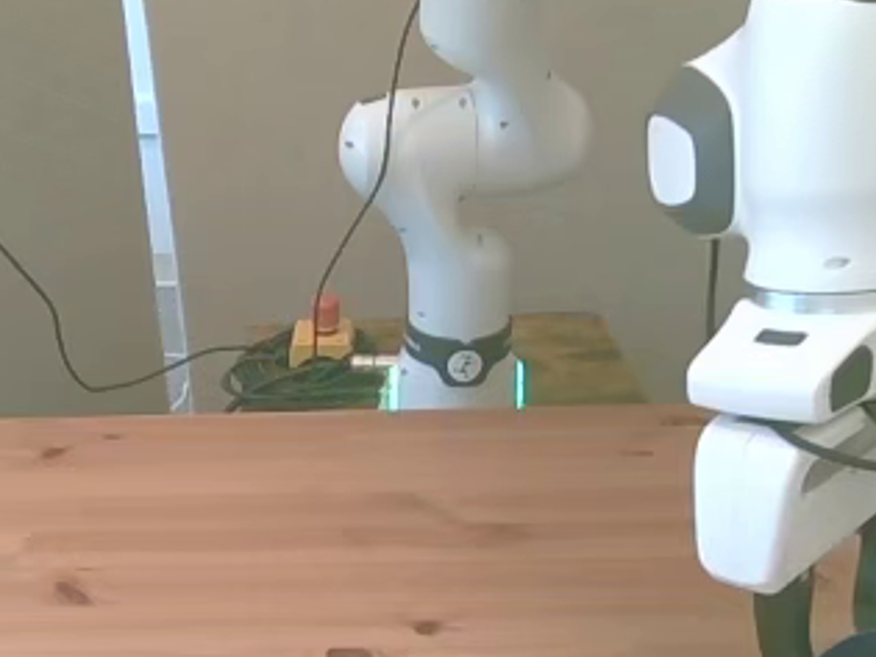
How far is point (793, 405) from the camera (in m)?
0.458
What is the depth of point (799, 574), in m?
0.517
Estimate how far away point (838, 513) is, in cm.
51.4
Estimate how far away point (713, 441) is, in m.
0.490
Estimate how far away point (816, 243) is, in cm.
47.4
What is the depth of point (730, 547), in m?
0.491
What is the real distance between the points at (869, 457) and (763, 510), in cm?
9.0
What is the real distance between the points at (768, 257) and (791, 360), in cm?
5.6
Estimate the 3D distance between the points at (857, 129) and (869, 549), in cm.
24.5
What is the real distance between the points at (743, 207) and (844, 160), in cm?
6.3
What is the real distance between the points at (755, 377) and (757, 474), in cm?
4.2
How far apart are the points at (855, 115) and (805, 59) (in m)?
0.031
